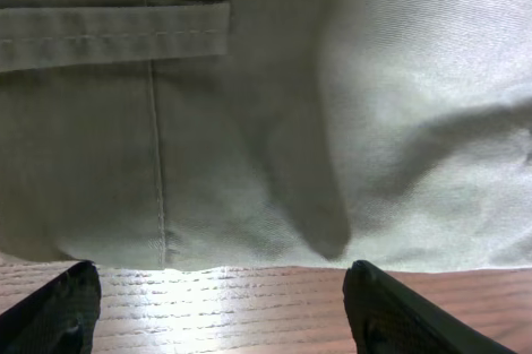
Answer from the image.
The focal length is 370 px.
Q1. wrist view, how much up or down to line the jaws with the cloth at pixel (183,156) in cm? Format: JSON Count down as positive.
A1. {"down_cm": -1.9}

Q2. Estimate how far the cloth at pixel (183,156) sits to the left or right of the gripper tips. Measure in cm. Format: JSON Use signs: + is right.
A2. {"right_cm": -1.2}

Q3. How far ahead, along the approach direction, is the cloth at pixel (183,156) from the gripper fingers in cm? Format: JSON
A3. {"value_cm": 3.5}

